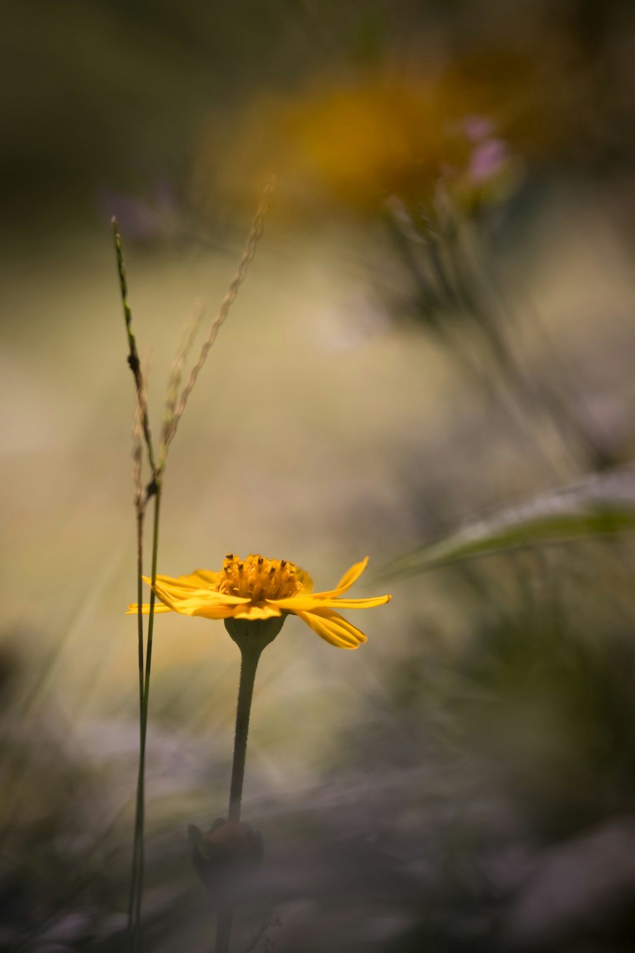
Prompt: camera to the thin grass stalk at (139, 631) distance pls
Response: 181 millimeters.

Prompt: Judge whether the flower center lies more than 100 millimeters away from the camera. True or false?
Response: True.

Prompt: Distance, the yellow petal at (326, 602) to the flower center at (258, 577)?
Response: 18 millimeters.

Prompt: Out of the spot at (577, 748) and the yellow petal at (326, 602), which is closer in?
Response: The yellow petal at (326, 602).

